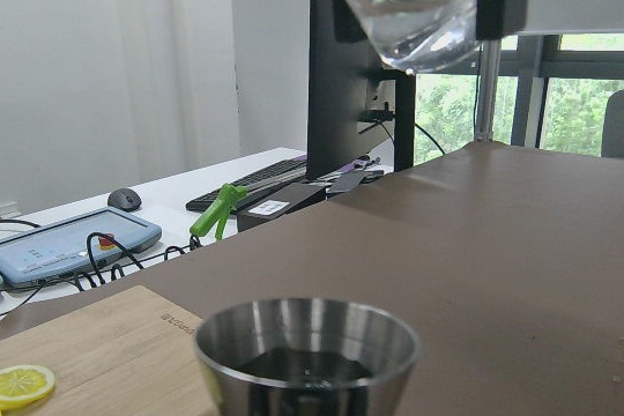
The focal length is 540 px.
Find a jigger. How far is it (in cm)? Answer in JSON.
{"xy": [305, 374], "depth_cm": 12.8}
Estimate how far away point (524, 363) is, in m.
0.49
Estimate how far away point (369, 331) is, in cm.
12.1
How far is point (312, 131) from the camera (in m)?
0.94
